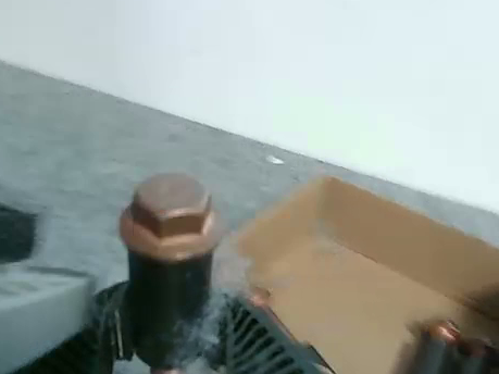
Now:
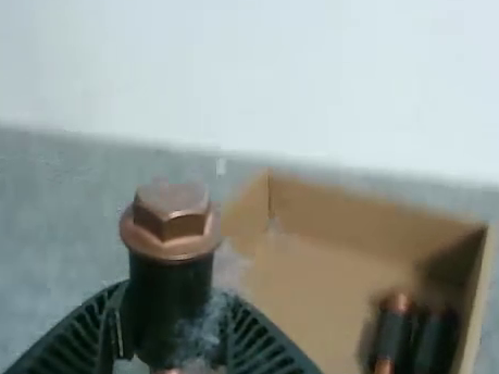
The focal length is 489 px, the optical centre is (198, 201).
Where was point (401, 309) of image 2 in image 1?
[444, 339]
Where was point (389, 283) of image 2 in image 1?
[435, 311]
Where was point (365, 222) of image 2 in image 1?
[420, 244]
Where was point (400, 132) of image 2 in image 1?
[468, 157]
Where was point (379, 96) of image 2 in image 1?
[454, 116]
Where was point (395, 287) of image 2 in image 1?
[440, 316]
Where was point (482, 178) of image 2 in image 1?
out of view
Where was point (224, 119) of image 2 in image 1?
[286, 111]
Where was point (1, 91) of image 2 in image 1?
[68, 46]
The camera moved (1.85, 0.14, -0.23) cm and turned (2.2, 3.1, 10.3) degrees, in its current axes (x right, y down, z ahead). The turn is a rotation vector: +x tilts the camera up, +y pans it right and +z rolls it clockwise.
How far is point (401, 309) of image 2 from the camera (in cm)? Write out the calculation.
Same point in image 1: (444, 339)
Lens distortion: small
With the camera's turn undone = (444, 339) rotated by (-2.2, -3.1, -10.3) degrees = (436, 312)
Shift in x = 436 - 401 = 35 px
Pixels from centre = 436 - 198 = 238 px
Depth = (focal length * move right - pixels from centre * move ahead) / shift = (489 * 1.85 - 238 * (-0.23)) / 35 = (904.65 - (-54.74)) / 35 = 959.39 / 35 = 27.4 cm
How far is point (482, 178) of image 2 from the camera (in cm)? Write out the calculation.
Same point in image 1: out of view, so can't triangulate
Depth: about 43.0 cm
